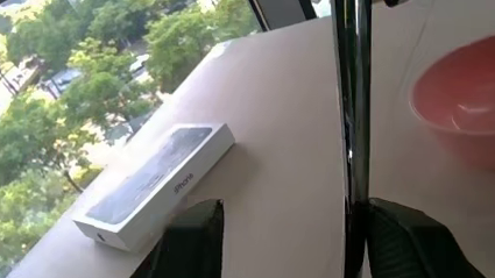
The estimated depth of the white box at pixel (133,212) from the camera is 43.2 cm.
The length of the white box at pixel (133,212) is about 18.2 cm.
